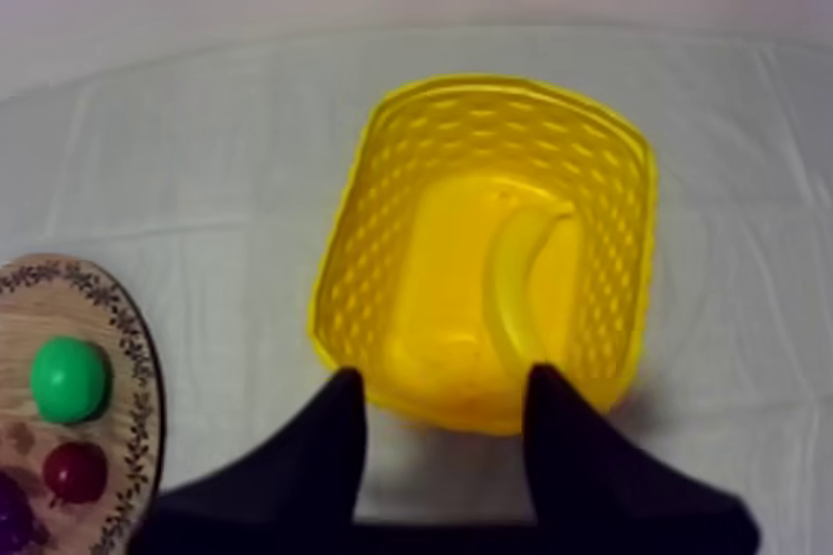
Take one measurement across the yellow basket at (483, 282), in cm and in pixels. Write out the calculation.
True span ≈ 22.8 cm
Edge pixels: (449, 426), (540, 84)
Span in pixels = √((540 − 449)² + (426 − 84)²) = 354 px
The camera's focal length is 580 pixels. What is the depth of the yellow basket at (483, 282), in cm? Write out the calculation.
Depth = focal length × true span ÷ span in pixels = 580 × 22.8 ÷ 354 = 37.4 cm
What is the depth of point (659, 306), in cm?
40.8
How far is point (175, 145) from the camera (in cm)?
46.2
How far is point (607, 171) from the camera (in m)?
0.38
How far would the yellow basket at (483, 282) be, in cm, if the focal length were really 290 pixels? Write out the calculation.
Depth = focal length × true span ÷ span in pixels = 290 × 22.8 ÷ 354 = 18.7 cm
